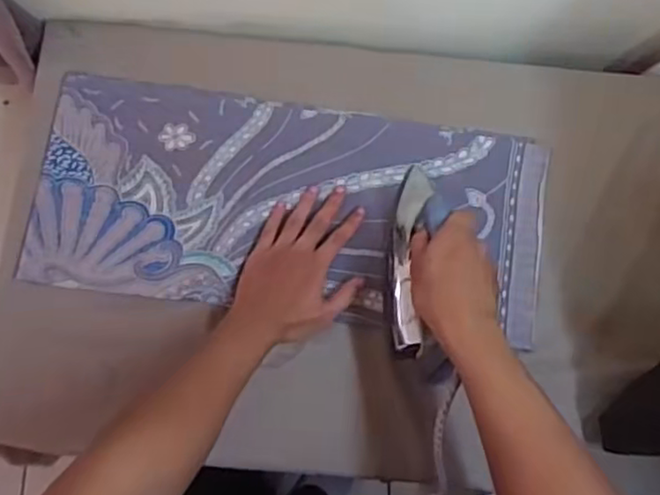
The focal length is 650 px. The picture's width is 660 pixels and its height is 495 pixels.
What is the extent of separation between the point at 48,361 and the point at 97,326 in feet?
0.194

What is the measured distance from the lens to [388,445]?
66.7cm

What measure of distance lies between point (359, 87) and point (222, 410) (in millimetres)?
437

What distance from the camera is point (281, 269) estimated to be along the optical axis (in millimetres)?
673

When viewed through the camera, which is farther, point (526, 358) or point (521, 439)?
point (526, 358)

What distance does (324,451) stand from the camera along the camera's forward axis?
674 mm

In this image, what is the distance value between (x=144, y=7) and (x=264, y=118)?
17.7cm

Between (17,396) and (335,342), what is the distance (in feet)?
1.069

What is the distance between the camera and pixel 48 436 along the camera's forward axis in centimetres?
65.5

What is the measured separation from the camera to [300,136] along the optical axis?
0.722 metres

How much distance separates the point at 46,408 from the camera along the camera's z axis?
0.660 meters

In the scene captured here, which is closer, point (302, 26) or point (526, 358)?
point (526, 358)

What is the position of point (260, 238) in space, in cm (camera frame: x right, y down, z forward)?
(-7.5, -1.1, 68.9)

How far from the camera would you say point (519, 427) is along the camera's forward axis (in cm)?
46.3

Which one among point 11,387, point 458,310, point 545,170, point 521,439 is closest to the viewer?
point 521,439

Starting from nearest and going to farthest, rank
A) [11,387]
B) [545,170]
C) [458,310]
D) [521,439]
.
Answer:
[521,439] < [458,310] < [11,387] < [545,170]

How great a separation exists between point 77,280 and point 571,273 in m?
0.533

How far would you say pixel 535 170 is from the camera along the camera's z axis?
725mm

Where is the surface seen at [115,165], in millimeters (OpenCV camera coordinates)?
(-237, -92, 707)

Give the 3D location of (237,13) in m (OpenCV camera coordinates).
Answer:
(-0.108, -0.272, 0.734)

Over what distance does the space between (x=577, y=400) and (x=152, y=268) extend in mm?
462

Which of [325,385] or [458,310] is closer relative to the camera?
[458,310]

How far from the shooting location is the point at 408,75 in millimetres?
789
